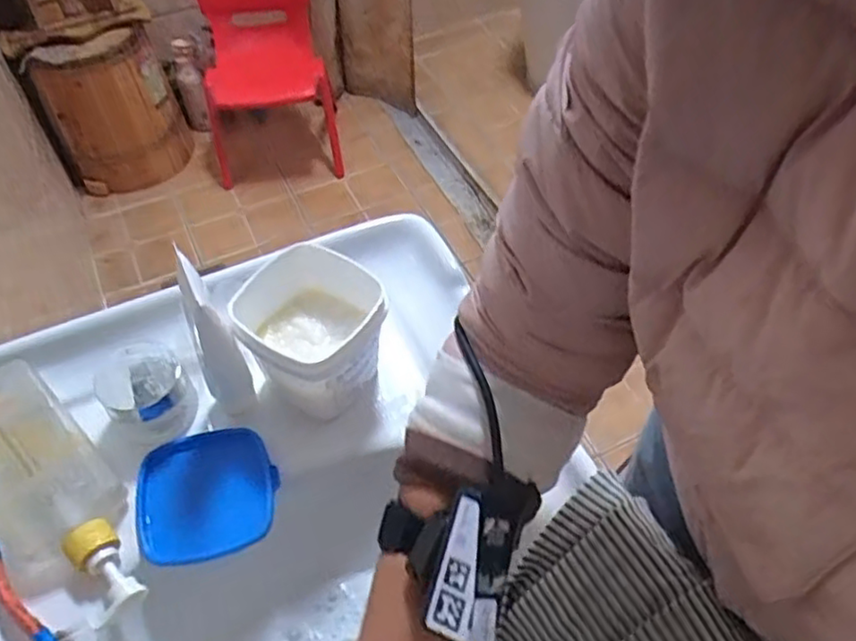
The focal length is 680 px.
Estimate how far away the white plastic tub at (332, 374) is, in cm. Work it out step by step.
Opposite edges: (265, 263), (369, 380)
Actual size ≈ 11.9 cm
Size in the image = √((369 − 265)² + (380 − 263)²) = 157 px
Depth = focal length × actual size / size in the image = 680 × 11.9 / 157 = 51.5 cm
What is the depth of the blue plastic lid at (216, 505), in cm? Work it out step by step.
Opposite edges: (136, 487), (279, 487)
Actual size ≈ 10.5 cm
Size in the image = 279 − 136 = 143 px
Depth = focal length × actual size / size in the image = 680 × 10.5 / 143 = 49.9 cm
